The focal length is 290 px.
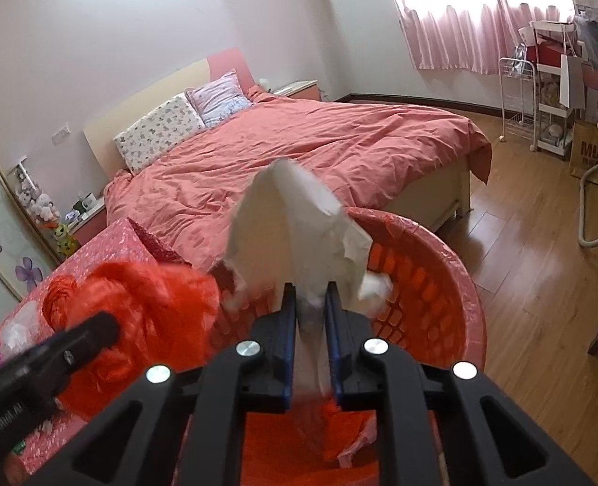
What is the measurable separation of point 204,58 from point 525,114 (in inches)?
103.73

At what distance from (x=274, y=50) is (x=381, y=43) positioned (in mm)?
1039

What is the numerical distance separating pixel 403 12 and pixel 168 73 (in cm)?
204.2

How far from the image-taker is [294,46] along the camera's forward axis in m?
2.439

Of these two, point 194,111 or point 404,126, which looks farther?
point 194,111

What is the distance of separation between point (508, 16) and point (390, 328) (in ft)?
6.782

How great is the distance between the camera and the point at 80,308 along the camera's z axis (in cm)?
12.5

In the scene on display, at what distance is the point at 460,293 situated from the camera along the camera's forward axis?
7.21 inches

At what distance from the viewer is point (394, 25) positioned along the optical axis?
6.331ft

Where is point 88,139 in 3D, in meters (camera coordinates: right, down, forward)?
(-1.704, -0.790, 1.779)

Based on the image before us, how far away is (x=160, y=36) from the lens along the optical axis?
1787 mm

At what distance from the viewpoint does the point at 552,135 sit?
1178mm

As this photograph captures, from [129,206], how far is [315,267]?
163.0 centimetres

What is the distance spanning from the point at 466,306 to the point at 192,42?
2.712m

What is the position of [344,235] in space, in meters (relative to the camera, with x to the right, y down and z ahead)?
(0.018, -0.003, 0.114)

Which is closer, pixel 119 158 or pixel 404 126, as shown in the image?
pixel 404 126

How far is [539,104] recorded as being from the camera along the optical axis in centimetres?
110.8

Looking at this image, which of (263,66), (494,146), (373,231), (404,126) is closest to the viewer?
(373,231)

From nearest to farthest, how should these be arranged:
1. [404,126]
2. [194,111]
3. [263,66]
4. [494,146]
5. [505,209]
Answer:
1. [404,126]
2. [505,209]
3. [494,146]
4. [194,111]
5. [263,66]

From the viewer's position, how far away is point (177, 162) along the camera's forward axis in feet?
5.561

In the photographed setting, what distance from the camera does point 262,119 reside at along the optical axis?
67.73 inches

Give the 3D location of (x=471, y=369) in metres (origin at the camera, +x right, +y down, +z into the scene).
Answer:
(0.047, 0.036, 0.064)

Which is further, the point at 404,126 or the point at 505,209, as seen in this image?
the point at 505,209
